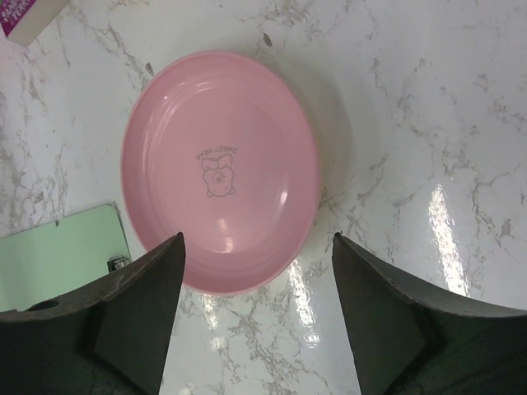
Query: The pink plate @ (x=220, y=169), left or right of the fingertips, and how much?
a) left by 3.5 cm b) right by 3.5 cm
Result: a) left by 3.5 cm
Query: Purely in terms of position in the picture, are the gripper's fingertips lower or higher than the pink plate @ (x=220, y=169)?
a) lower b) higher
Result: a) lower
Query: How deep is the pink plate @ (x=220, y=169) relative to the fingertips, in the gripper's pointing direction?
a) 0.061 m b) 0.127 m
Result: b) 0.127 m
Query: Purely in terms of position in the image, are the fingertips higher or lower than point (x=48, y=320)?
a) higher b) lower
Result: a) higher
